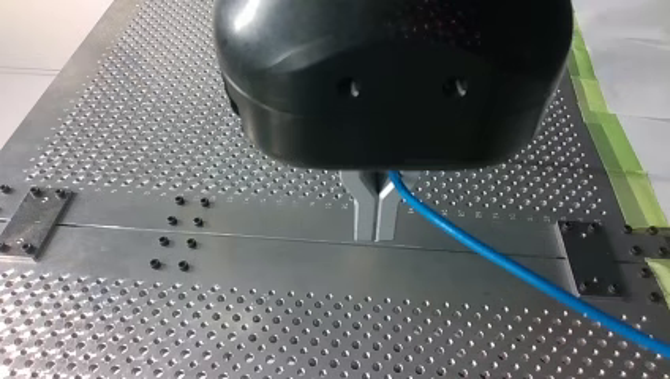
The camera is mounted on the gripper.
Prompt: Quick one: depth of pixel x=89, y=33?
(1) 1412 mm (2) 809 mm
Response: (2) 809 mm

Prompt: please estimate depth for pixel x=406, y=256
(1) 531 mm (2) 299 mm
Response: (1) 531 mm

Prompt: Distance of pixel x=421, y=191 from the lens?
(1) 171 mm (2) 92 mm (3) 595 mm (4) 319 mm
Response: (3) 595 mm

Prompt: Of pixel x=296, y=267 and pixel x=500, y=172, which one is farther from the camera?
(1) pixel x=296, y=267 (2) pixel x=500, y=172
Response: (2) pixel x=500, y=172

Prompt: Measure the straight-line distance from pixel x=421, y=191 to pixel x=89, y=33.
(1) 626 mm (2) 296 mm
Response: (1) 626 mm

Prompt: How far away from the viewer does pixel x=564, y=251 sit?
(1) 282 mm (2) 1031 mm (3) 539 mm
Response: (3) 539 mm

